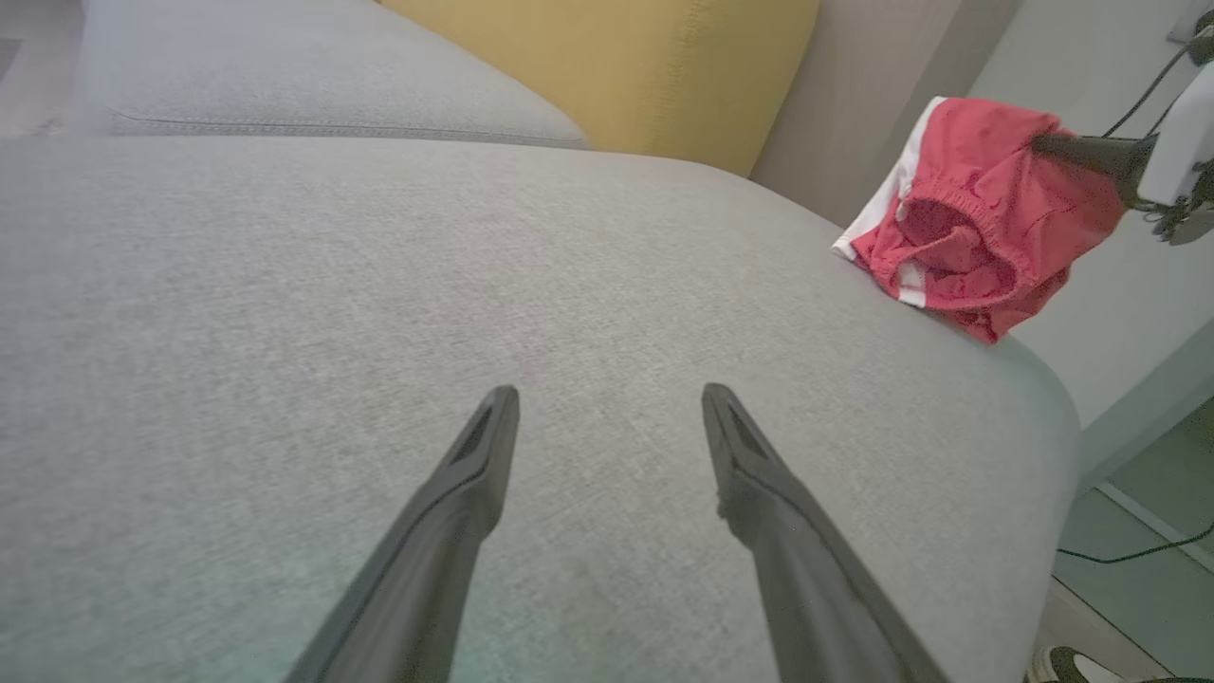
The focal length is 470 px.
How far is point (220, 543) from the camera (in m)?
0.101
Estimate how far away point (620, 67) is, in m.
0.652
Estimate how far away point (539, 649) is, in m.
0.108
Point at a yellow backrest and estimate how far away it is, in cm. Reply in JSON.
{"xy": [668, 72], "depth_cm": 63.0}
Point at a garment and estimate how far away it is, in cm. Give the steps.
Location: (984, 214)
Endpoints: (900, 156), (1068, 270)
Span in pixels = √((1068 - 900)² + (270 - 156)²) = 203 px
Actual span ≈ 14.2 cm
Depth = focal length × actual span / span in pixels = 470 × 14.2 / 203 = 32.9 cm
